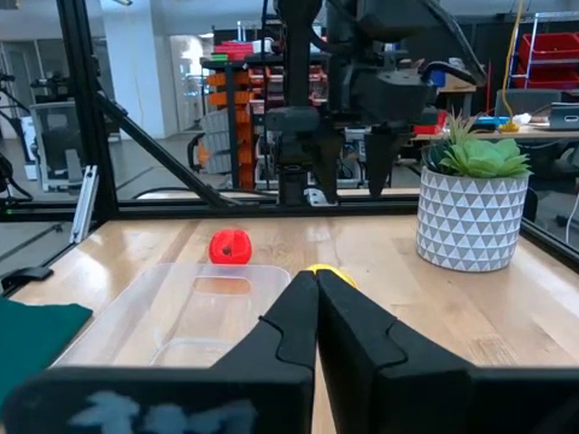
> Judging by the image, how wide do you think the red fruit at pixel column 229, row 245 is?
roughly 57 mm
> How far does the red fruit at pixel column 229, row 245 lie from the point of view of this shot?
Somewhere near 524 mm.
